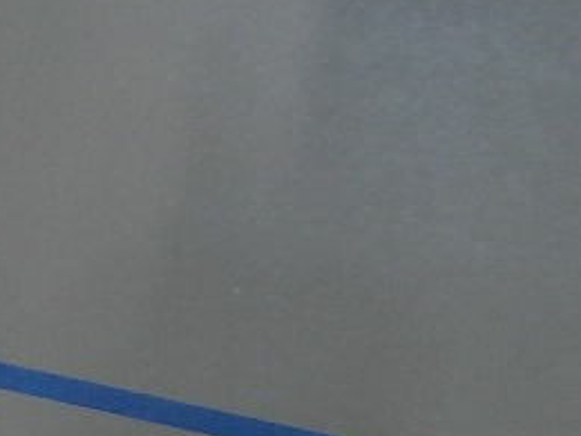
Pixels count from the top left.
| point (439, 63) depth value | 0.416 meters |
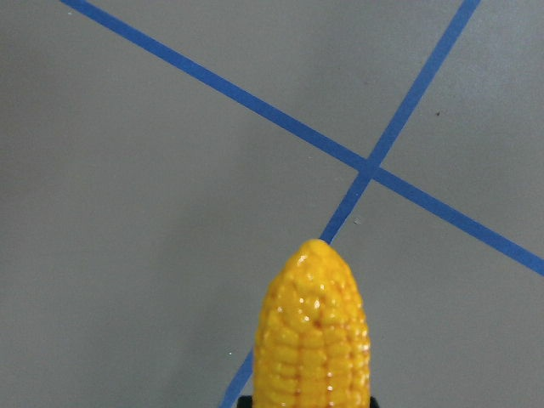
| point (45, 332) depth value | 0.320 meters |
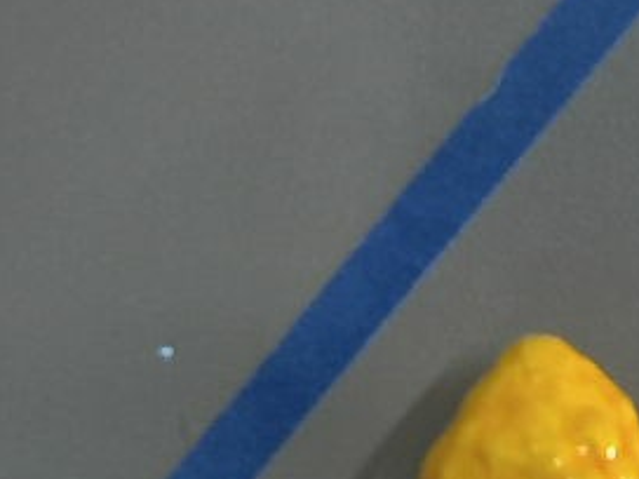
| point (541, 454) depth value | 0.138 meters |
